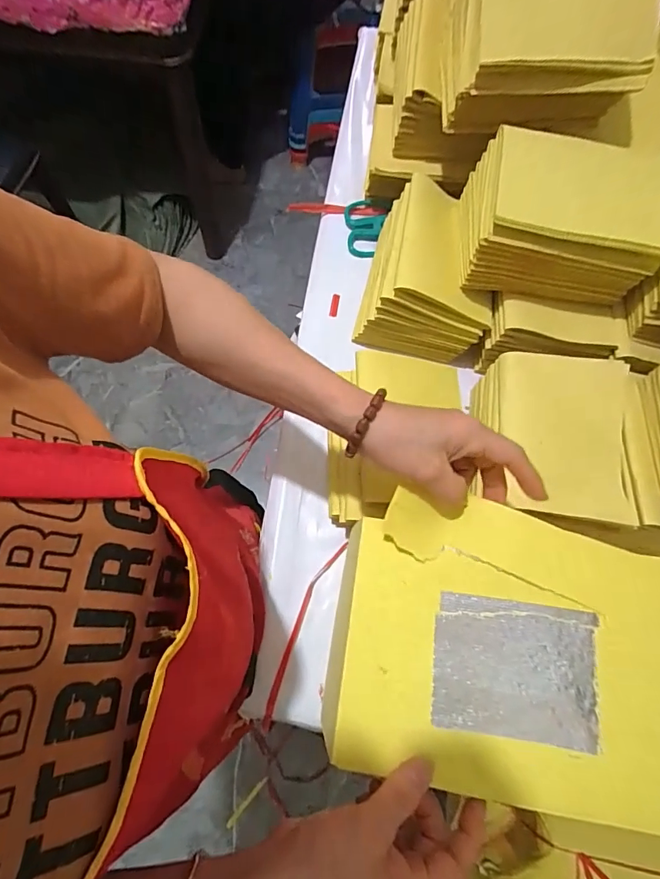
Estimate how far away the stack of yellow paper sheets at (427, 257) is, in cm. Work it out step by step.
Opposite edges: (426, 176), (380, 349)
Real size ≈ 20.3 cm
Size in the image = √((426 − 380)² + (349 − 176)²) = 179 px
Focal length ≈ 450 px
Depth = focal length × real size / size in the image = 450 × 20.3 / 179 = 51.0 cm
